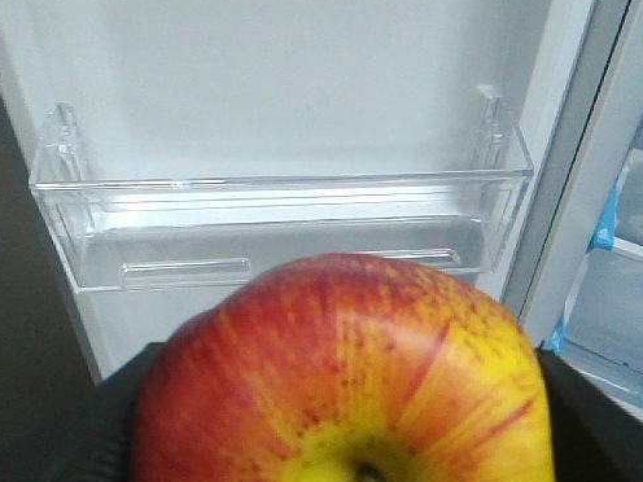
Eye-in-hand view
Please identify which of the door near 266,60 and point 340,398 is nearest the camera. Point 340,398 is closest.
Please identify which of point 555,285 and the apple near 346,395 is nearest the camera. The apple near 346,395 is closest.
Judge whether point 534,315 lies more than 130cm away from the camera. No.
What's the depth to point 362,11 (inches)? About 15in from the camera.
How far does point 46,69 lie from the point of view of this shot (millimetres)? Around 366mm.
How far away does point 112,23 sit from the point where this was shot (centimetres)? That's 37cm.
